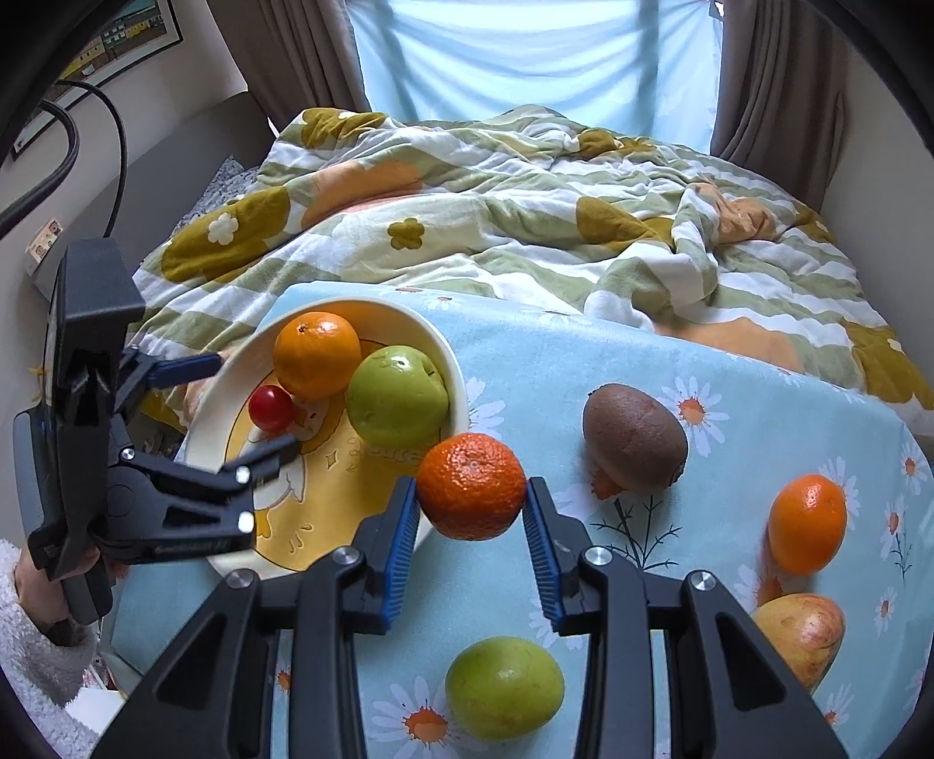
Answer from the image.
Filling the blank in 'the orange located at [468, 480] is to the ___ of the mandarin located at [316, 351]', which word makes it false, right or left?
left
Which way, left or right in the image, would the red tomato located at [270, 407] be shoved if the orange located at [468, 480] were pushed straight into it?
left
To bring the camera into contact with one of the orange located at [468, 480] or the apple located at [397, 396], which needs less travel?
the orange
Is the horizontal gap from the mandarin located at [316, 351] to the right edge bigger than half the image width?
yes
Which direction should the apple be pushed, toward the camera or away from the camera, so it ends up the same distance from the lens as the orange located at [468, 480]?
toward the camera
